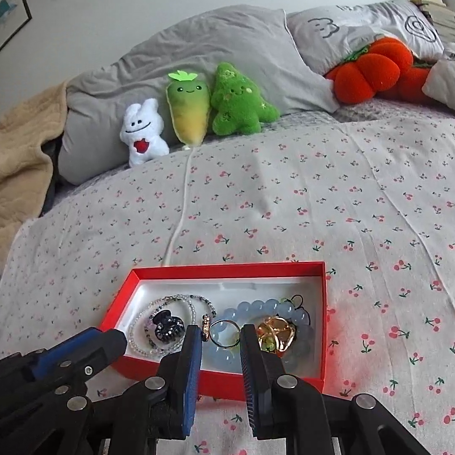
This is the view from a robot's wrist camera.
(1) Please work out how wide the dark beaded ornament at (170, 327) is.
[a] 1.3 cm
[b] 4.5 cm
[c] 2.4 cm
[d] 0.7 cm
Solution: [c]
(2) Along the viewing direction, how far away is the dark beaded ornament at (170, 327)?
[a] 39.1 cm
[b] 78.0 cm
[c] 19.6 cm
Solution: [c]
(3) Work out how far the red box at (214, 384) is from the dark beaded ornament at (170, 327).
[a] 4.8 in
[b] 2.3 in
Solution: [b]
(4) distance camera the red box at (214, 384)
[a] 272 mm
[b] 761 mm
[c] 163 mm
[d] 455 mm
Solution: [c]
